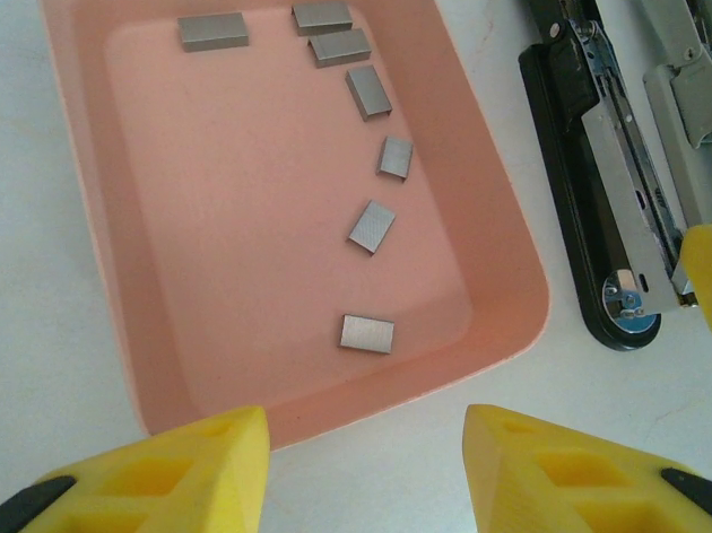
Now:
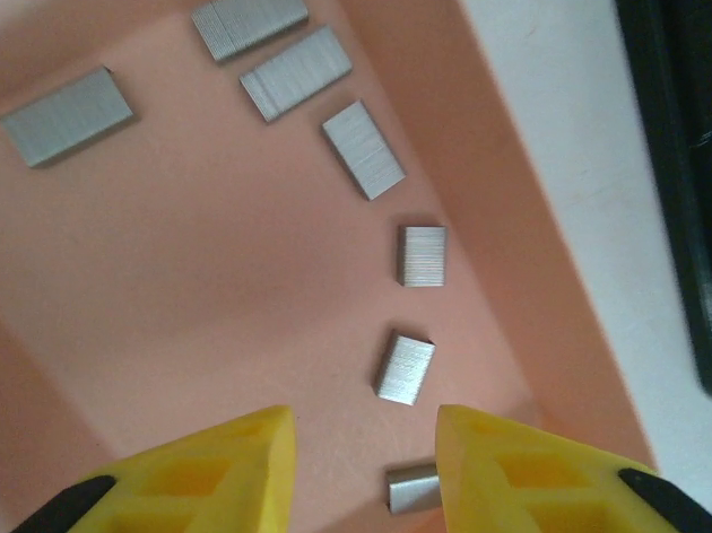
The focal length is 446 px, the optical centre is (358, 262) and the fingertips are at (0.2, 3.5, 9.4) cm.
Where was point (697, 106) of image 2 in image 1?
[561, 107]
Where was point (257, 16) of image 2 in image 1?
[326, 16]
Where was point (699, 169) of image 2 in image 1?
[567, 151]
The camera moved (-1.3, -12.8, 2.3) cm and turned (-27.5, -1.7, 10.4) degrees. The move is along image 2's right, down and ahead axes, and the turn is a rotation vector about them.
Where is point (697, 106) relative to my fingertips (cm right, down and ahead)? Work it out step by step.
Match in image 1: (561, 107)
Lens distortion: small
With the camera's turn undone = (561, 107) rotated by (27.5, 1.7, -10.4) degrees = (596, -277)
Parallax in y = -277 − 106 = -383 px
Pixels from centre = -277 − 262 = -539 px
Depth = (focal length × move down − pixels from centre × move ahead) ÷ parallax = (446 × (-12.8) − (-539) × 2.3) ÷ (-383) = (-5708.8 − (-1239.7)) ÷ (-383) = -4469.1 ÷ (-383) = 11.7 cm
Right of the camera = (x − centre x) × depth ÷ focal length = (697 − 358) × 11.7 ÷ 446 = 8.9 cm
Down from the camera = (y − centre y) × depth ÷ focal length = (106 − 262) × 11.7 ÷ 446 = -4.1 cm
Offset = (right, down, depth) − fingertips = (8.9, -4.1, 11.7) − (0.2, 3.5, 9.4) = (8.7, -7.6, 2.3) cm
Would closing now pinch that exact spot? no
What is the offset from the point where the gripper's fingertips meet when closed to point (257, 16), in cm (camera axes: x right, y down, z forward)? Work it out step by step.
Match in image 1: (326, 16)
Lens distortion: small
With the camera's turn undone = (326, 16) rotated by (27.5, 1.7, -10.4) degrees = (230, -386)
Parallax in y = -386 − 16 = -402 px
Pixels from centre = -386 − 262 = -648 px
Depth = (focal length × move down − pixels from centre × move ahead) ÷ parallax = (446 × (-12.8) − (-648) × 2.3) ÷ (-402) = (-5708.8 − (-1490.4)) ÷ (-402) = -4218.4 ÷ (-402) = 10.5 cm
Right of the camera = (x − centre x) × depth ÷ focal length = (257 − 358) × 10.5 ÷ 446 = -2.4 cm
Down from the camera = (y − centre y) × depth ÷ focal length = (16 − 262) × 10.5 ÷ 446 = -5.8 cm
Offset = (right, down, depth) − fingertips = (-2.4, -5.8, 10.5) − (0.2, 3.5, 9.4) = (-2.6, -9.3, 1.1) cm
Would closing now pinch that exact spot? no
